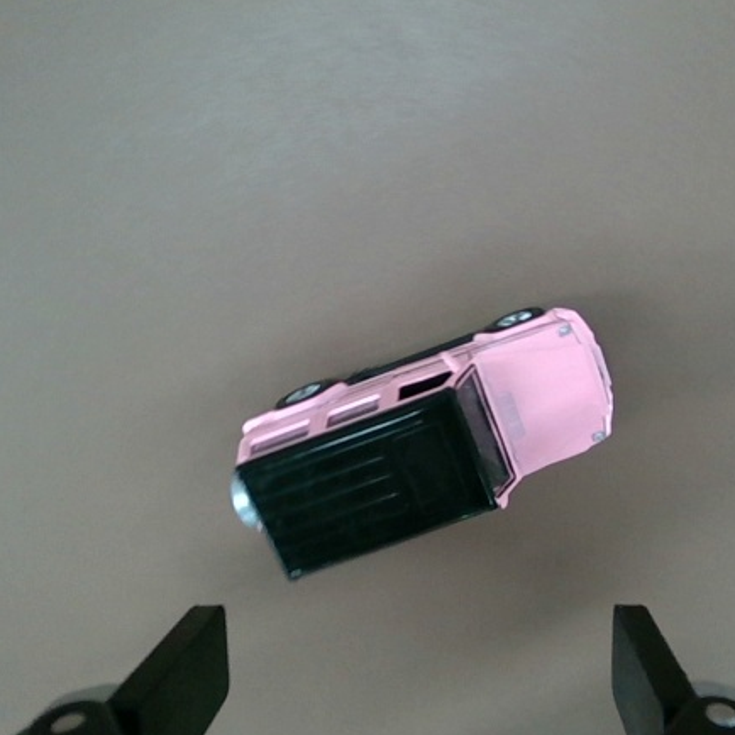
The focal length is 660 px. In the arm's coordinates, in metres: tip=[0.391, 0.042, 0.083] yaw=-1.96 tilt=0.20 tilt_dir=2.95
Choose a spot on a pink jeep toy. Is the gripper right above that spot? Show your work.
Pink jeep toy: pixel (380, 456)
Spot straight below the gripper: (423, 535)
Offset right in the picture: about -0.012 m
Offset up in the picture: about 0.026 m
Picture right, in the arm's axes = (cos(yaw), sin(yaw)) = (cos(-1.96), sin(-1.96)) = (-0.379, -0.925)
Picture up, in the arm's axes = (-sin(yaw), cos(yaw)) = (0.925, -0.379)
Move = offset right * picture right + offset up * picture up = -0.012 * (-0.379, -0.925) + 0.026 * (0.925, -0.379) = (0.029, 0.001) m
Goal = tip + move = (0.391, 0.042) + (0.029, 0.001) = (0.420, 0.043) m
Length of the move = sqrt(0.029^2 + 0.001^2) = 0.029 m
Lined up (within 0.02 m)? 0.029 >= 0.02, so no
